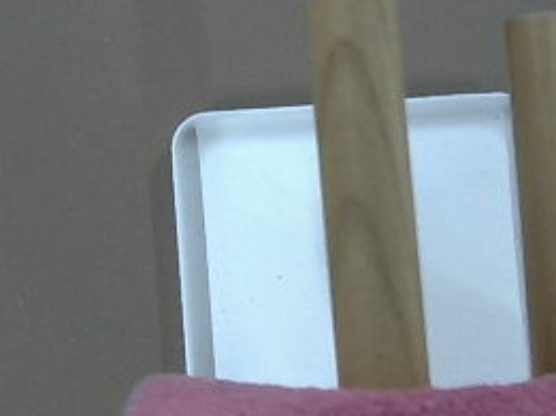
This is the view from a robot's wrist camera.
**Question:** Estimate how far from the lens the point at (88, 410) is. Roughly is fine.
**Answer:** Approximately 28cm

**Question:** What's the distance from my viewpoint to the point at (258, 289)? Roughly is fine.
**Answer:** Approximately 28cm

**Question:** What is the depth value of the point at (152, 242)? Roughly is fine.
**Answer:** Approximately 28cm

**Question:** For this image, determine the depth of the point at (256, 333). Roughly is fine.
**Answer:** Approximately 28cm

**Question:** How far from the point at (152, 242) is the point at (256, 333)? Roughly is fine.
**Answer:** Approximately 4cm

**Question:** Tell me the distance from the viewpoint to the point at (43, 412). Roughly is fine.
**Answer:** Approximately 28cm

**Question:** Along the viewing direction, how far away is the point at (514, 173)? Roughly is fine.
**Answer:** Approximately 29cm

